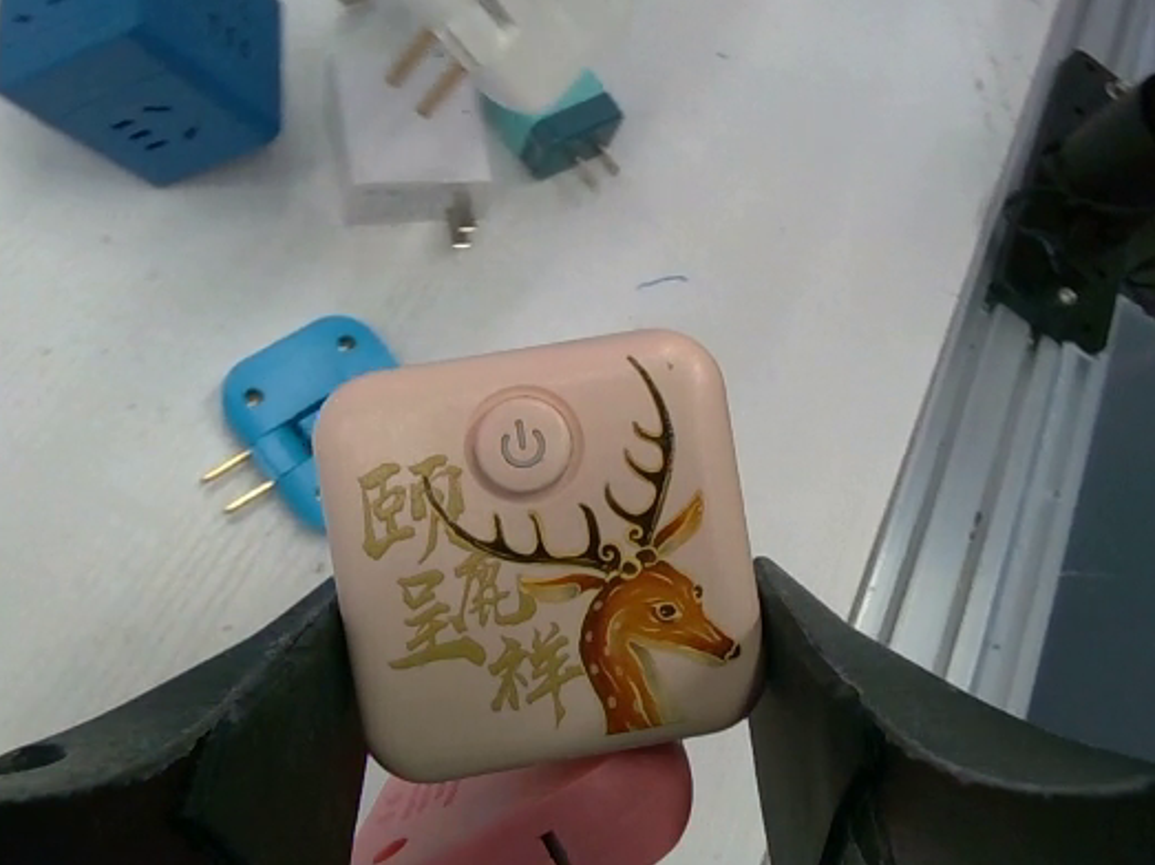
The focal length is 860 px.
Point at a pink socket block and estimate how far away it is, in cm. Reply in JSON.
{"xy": [458, 855], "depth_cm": 10.0}
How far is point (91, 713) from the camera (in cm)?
24.8
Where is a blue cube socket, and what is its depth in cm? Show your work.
Location: (555, 137)
Edges: (503, 140), (619, 111)
Size in pixels = √((619 - 503)² + (140 - 111)²) = 120 px
Real size ≈ 4.9 cm
Distance from the camera = focal length × real size / size in pixels = 860 × 4.9 / 120 = 35.1 cm
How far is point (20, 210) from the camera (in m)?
0.283
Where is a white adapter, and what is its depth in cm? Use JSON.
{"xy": [526, 20], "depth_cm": 22.5}
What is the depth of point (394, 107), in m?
0.314
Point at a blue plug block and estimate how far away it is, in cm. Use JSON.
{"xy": [133, 31], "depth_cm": 23.4}
